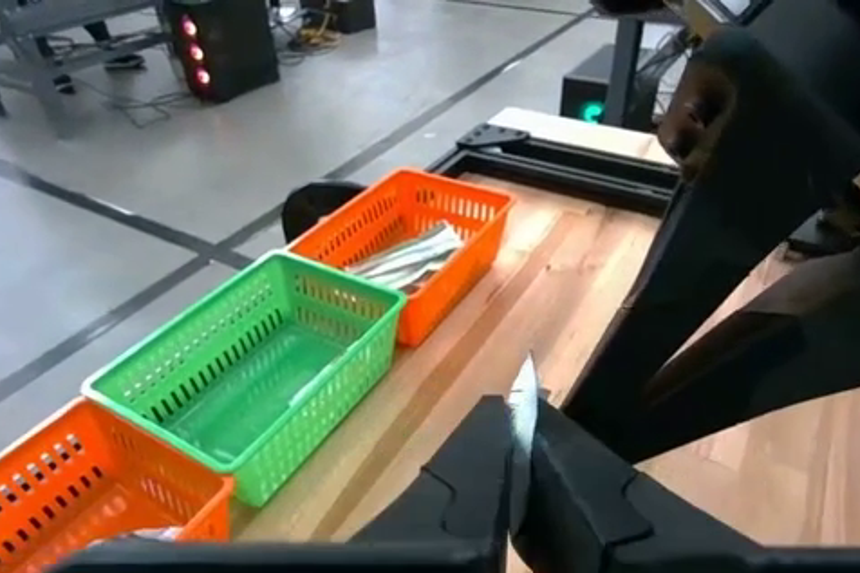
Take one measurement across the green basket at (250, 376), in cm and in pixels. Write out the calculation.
Actual span ≈ 11.6 cm
Edges: (198, 302), (334, 427)
Span in pixels = sqrt((334 - 198)^2 + (427 - 302)^2) = 185 px
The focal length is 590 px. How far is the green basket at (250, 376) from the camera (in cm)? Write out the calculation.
Depth = focal length * actual span / span in pixels = 590 * 11.6 / 185 = 37.0 cm
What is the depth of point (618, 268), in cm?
48.1
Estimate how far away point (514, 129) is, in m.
0.644
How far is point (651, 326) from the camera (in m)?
0.102
